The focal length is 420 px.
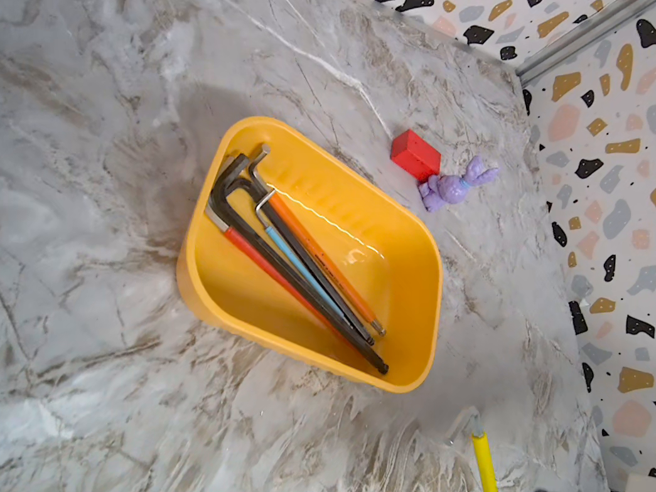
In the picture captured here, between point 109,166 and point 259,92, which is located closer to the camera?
point 109,166

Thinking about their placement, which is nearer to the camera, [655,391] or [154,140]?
[154,140]

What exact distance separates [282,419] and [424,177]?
31.8cm

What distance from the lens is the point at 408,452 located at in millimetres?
422

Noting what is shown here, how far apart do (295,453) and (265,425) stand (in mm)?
37

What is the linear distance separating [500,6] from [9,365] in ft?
2.37

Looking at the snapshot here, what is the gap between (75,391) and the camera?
273 mm

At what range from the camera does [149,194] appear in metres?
0.34

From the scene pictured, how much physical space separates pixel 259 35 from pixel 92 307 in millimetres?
295

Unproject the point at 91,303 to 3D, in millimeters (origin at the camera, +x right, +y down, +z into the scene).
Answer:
(-165, 39, 292)

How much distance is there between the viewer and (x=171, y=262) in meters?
0.33

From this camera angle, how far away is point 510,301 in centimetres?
59.4

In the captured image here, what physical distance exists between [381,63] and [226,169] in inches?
11.76

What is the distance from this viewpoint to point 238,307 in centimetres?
34.8

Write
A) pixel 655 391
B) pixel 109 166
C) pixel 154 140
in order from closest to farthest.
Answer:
pixel 109 166 < pixel 154 140 < pixel 655 391

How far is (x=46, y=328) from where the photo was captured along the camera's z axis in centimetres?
27.3

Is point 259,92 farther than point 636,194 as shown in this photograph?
No

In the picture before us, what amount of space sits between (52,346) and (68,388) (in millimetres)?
28

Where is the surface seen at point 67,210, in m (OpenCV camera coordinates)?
(-0.183, -0.022, 0.299)

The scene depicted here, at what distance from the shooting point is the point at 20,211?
0.28 m

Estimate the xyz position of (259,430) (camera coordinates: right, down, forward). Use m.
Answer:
(-0.056, 0.144, 0.338)

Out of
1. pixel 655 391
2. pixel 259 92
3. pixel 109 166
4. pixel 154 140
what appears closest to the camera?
pixel 109 166

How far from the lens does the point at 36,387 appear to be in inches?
10.31
